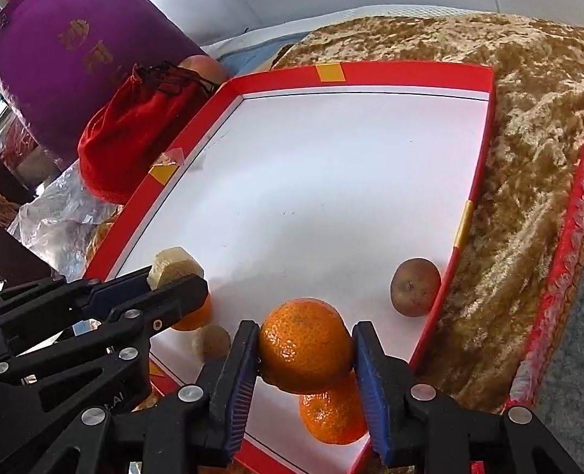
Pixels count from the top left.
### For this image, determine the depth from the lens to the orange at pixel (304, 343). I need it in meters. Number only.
0.10

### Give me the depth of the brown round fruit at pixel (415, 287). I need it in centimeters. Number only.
13

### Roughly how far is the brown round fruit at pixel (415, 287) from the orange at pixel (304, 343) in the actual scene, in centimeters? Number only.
6

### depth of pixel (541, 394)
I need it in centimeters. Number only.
9

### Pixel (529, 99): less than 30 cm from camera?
yes

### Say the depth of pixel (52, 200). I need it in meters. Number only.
0.40

